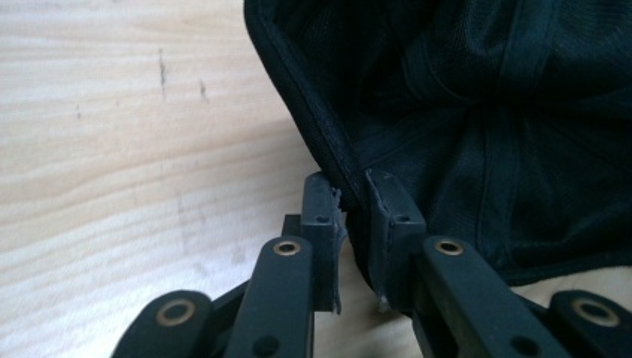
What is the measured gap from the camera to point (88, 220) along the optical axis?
0.140 meters

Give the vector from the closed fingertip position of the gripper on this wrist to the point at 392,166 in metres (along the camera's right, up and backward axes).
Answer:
(0.022, 0.013, -0.022)

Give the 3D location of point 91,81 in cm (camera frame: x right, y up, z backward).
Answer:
(-12.4, 5.4, -17.7)

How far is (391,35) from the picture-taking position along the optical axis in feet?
0.361

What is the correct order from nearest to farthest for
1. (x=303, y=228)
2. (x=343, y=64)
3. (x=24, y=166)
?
(x=303, y=228) < (x=343, y=64) < (x=24, y=166)

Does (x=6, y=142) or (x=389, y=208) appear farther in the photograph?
(x=6, y=142)

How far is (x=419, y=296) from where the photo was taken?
7.5cm

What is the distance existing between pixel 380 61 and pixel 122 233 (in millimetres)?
128

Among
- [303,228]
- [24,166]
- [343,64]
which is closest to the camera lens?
[303,228]

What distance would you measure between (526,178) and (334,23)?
0.103 meters

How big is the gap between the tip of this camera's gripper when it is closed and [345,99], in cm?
4.3

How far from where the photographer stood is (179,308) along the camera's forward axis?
60 millimetres

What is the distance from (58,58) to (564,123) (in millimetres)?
253

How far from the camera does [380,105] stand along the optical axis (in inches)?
5.24

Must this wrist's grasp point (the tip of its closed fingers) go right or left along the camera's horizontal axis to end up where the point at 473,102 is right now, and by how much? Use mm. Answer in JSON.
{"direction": "right", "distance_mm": 48}

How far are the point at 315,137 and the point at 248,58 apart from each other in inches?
5.27

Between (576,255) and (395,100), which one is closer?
(395,100)

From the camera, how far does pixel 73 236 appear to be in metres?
0.136

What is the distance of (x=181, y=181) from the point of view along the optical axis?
0.508 ft

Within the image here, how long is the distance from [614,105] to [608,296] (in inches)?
4.06

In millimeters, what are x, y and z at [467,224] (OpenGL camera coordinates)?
(64, -19, -136)

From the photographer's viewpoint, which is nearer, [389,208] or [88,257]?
[389,208]

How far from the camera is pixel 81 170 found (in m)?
0.150

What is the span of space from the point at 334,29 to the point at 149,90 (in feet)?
0.404

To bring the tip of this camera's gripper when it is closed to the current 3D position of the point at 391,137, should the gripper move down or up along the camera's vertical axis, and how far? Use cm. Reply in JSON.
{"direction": "up", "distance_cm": 2.5}

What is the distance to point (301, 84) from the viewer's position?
0.291 feet

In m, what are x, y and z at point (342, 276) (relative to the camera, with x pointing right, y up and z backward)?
(0.011, -0.043, -0.143)
